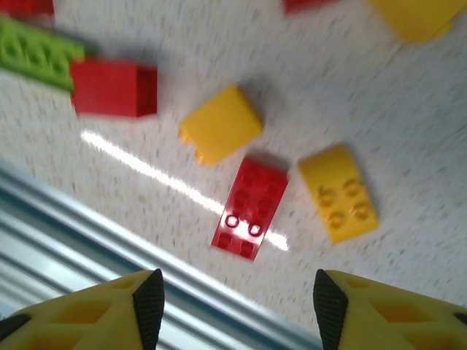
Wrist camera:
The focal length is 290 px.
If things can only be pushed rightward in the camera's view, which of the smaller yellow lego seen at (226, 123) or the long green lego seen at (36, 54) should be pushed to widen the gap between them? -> the smaller yellow lego
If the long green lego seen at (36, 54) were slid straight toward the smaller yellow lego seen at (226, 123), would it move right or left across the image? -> right
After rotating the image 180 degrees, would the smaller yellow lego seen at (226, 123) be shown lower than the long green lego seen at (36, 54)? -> no
